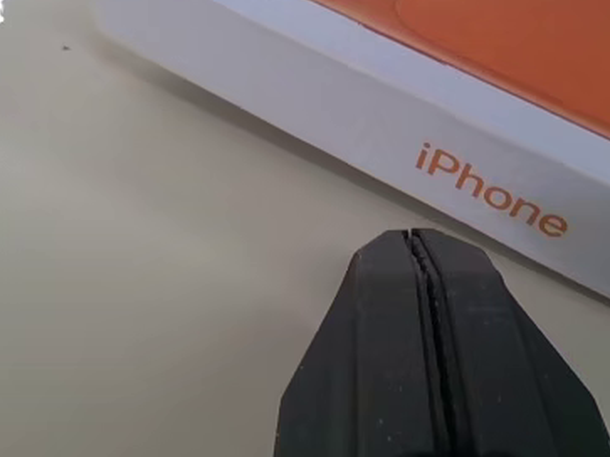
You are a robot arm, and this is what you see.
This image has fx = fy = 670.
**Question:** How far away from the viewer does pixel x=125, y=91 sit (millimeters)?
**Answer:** 149 mm.

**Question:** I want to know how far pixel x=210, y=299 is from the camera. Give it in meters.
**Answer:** 0.114 m.

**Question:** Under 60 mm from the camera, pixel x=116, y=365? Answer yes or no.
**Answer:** No.

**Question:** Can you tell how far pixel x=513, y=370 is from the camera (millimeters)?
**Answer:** 64 mm.

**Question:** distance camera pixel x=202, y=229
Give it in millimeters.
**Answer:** 125 mm.

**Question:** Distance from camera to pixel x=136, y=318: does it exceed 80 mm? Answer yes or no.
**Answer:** Yes.

